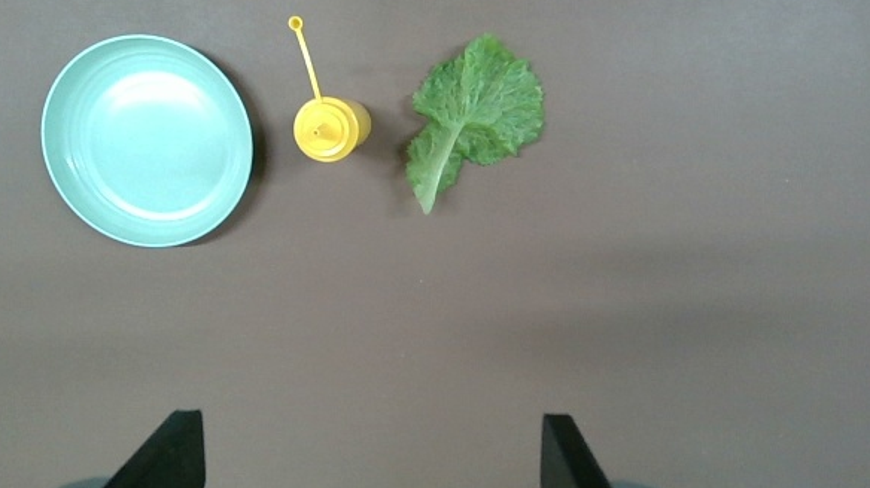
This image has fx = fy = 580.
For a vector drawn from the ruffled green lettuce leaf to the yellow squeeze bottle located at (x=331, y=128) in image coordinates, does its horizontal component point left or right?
left
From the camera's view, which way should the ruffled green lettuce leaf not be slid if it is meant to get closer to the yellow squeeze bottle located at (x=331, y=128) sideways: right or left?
right
